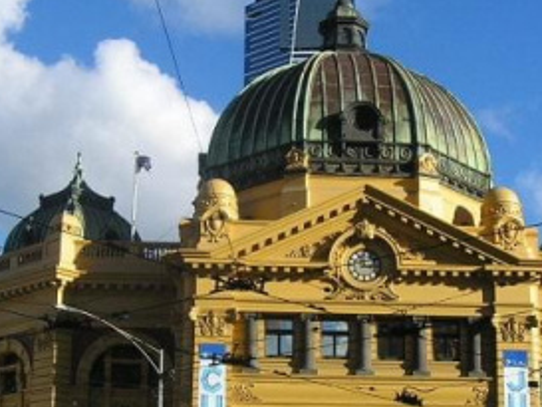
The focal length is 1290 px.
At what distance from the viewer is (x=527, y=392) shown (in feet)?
165

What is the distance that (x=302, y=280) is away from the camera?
5155 centimetres

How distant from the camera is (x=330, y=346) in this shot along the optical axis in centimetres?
5114

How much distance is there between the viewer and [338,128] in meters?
58.6

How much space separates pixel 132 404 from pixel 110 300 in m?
4.56

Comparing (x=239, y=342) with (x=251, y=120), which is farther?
(x=251, y=120)

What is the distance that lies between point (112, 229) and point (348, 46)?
15.3 metres

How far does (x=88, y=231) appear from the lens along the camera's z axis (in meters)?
62.2

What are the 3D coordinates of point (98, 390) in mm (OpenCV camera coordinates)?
(-7439, 8031, 55286)

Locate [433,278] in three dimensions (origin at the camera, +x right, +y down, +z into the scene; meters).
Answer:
(6.56, 3.03, 51.67)

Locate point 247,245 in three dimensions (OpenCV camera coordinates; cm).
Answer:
(-95, 167, 5169)

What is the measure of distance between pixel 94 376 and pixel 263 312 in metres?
9.09

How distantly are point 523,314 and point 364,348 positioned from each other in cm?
649

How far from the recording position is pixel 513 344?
2001 inches

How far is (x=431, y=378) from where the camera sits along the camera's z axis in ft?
166

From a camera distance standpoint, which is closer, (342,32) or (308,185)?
(308,185)

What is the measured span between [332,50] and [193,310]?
65.0 feet

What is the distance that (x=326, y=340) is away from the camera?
5128 centimetres

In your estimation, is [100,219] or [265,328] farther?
[100,219]

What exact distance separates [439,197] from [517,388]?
10402 mm

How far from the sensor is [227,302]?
168ft
